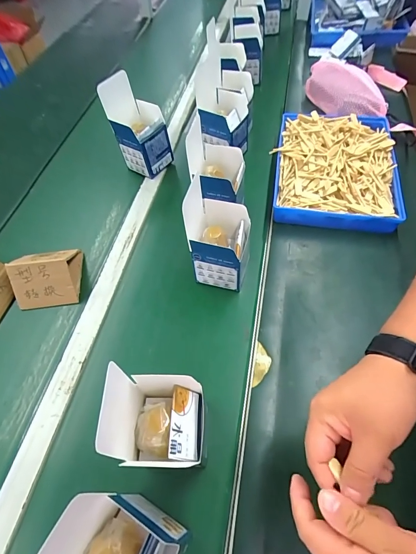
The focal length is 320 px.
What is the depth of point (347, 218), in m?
0.638
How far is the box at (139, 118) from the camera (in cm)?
67.5
